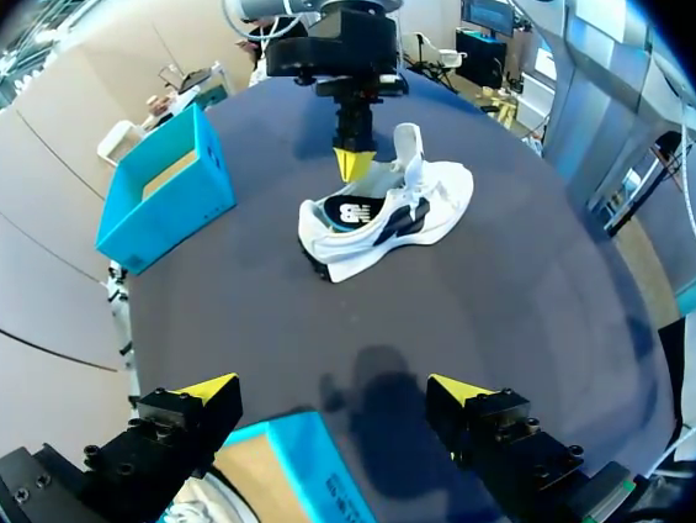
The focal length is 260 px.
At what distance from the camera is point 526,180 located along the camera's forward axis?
1.362ft

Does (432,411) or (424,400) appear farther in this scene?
(424,400)

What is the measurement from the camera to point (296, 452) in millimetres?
181

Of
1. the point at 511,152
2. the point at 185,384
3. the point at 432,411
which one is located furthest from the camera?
the point at 511,152

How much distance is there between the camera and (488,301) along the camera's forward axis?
33.0cm

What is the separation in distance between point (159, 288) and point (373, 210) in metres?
0.446

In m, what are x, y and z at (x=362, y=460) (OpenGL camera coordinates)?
(0.022, -0.250, -0.260)

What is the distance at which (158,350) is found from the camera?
36.9 cm

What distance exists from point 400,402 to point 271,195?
16.62 inches

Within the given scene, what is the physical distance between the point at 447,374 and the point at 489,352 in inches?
2.63

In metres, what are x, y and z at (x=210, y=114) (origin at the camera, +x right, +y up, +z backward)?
(-0.505, 0.566, -0.765)

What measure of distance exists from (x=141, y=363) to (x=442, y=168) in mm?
650

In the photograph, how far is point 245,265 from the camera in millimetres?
418

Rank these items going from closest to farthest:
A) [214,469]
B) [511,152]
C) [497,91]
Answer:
[214,469], [511,152], [497,91]

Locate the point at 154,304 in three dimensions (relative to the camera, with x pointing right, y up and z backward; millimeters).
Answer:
(-392, -80, -418)

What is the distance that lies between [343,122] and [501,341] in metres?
0.334

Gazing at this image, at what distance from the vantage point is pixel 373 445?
0.878 ft

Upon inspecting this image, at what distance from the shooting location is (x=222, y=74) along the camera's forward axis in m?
1.538

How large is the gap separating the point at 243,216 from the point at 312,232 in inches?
9.34

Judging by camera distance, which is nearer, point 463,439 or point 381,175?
point 463,439

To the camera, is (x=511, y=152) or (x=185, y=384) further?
(x=511, y=152)

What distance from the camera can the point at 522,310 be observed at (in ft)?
1.031

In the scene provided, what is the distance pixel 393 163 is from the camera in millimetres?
327
